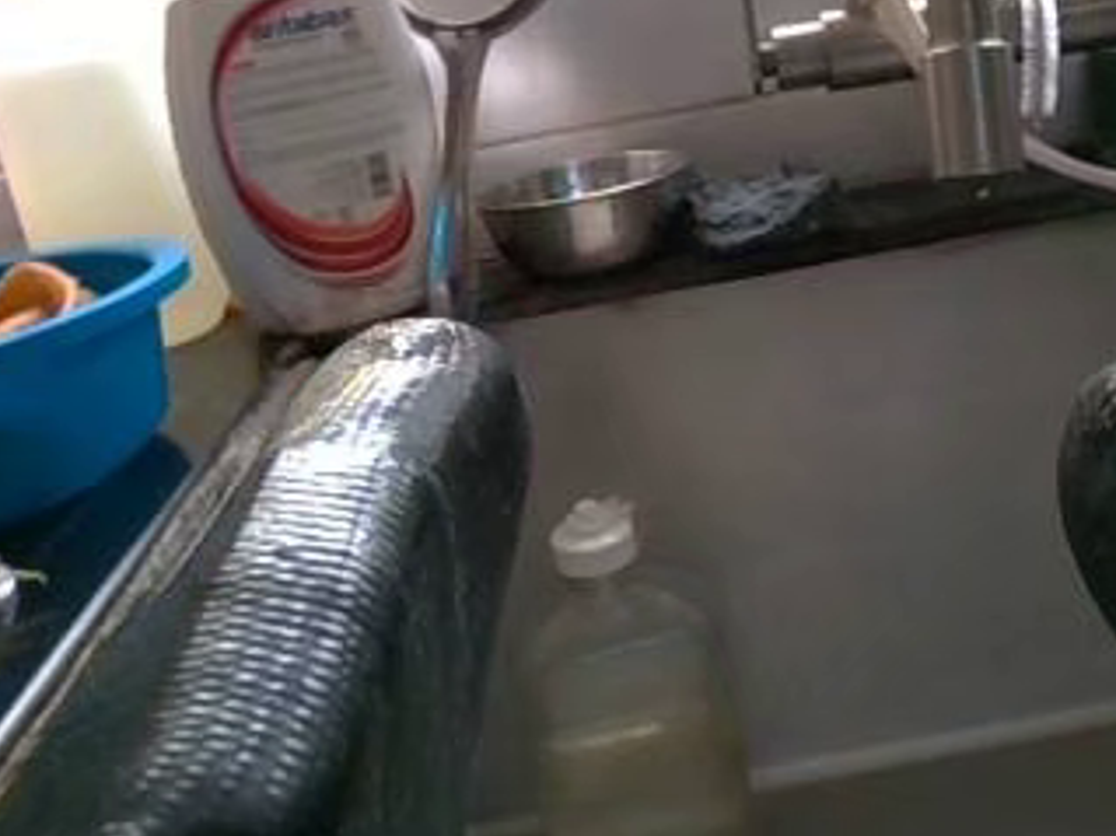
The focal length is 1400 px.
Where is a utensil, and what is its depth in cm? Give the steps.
Position in the image: (592, 215)
Edges: (495, 239), (685, 192)
Apparent span = sqrt((685 - 495)**2 + (239 - 192)**2) = 196 px
Real span ~ 7.4 cm
Distance = focal length * real span / apparent span = 1400 * 7.4 / 196 = 52.9 cm
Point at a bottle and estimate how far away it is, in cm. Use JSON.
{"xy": [64, 47], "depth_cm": 51.7}
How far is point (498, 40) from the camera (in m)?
0.546
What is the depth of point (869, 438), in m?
0.553
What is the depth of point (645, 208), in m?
0.524
